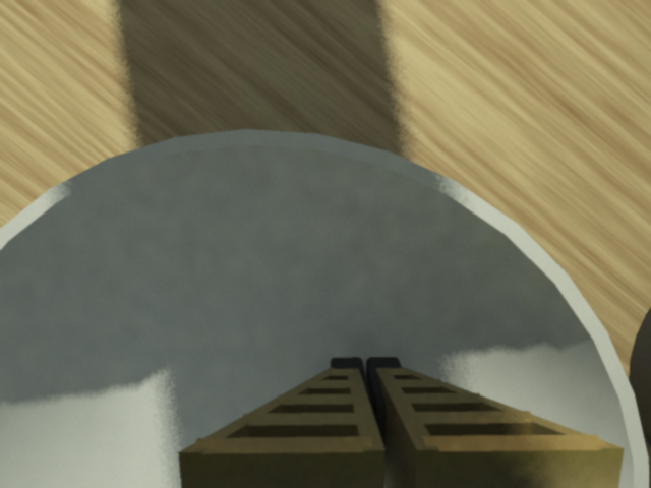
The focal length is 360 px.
distance from camera to the surface at (3, 101)	104 millimeters
estimated 3D distance, the surface at (119, 36) to the bowl at (262, 301)	84 millimeters
the surface at (582, 263)–the surface at (209, 17) distance	124 millimeters
the bowl at (262, 301) distance from lens	102 millimeters
Euclidean distance the surface at (365, 299) to the surface at (3, 101)	118 millimeters
range to the surface at (582, 263)	101 millimeters
viewer distance to the surface at (365, 299)	99 millimeters
line length the surface at (294, 262) to the surface at (179, 55)	66 millimeters
